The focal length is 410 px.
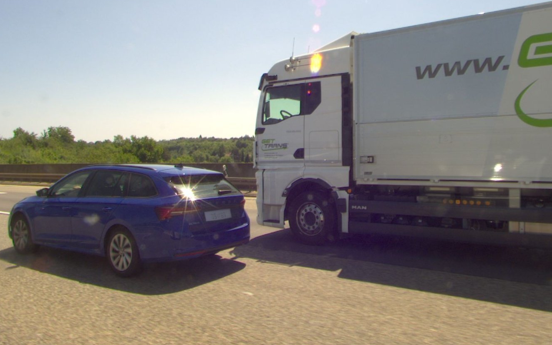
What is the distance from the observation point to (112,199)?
573 centimetres

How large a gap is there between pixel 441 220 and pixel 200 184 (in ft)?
12.7

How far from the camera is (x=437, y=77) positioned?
20.4 feet

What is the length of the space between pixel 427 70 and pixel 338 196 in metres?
2.72

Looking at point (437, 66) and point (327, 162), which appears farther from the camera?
point (327, 162)

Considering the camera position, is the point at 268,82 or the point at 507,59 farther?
the point at 268,82

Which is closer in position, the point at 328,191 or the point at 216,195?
the point at 216,195

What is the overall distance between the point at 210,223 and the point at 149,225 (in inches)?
30.1

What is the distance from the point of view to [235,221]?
5567mm

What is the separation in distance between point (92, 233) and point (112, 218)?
52 centimetres

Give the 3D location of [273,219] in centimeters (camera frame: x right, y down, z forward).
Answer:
(-5, 90, 829)

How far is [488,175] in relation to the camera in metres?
6.12

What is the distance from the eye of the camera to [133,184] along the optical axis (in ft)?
18.7

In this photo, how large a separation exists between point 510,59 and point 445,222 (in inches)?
115

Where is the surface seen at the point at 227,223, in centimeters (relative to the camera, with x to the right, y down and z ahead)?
(-63, 64, 542)

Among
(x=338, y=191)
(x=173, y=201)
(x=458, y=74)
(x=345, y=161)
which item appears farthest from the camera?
(x=338, y=191)

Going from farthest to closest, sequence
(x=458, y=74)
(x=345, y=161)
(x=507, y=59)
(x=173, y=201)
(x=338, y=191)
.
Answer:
(x=338, y=191), (x=345, y=161), (x=458, y=74), (x=507, y=59), (x=173, y=201)

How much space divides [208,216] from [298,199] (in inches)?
129

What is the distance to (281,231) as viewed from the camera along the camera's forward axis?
8954 millimetres

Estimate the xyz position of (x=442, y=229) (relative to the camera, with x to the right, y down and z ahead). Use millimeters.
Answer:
(2826, 927, 6853)

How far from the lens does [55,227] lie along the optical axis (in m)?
6.47

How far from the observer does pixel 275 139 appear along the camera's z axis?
315 inches

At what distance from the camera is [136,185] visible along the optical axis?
573cm
